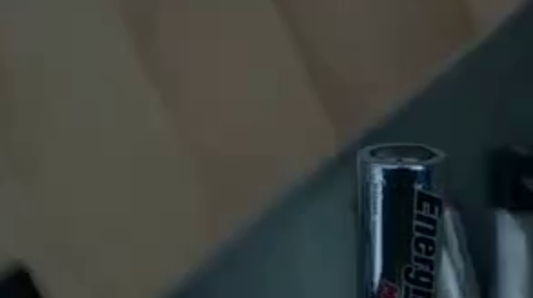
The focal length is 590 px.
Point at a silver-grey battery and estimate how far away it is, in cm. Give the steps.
Pixel: (401, 204)
Edge pixels: (361, 288), (435, 288)
Size in pixels = 435 − 361 = 74 px
True size ≈ 1.1 cm
Distance = focal length × true size ÷ size in pixels = 590 × 1.1 ÷ 74 = 8.8 cm
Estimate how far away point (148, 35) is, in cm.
17.3
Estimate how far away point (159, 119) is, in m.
0.180
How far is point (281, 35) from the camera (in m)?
0.161
